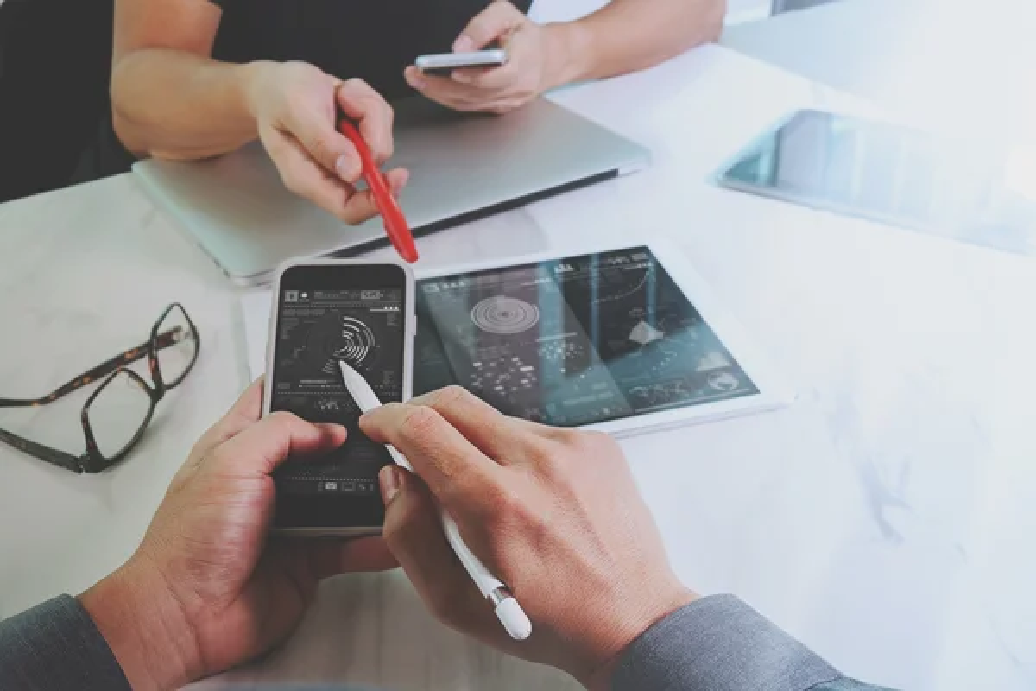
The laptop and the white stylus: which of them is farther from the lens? The laptop
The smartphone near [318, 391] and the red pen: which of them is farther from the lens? The red pen
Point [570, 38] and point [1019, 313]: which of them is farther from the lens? Point [570, 38]
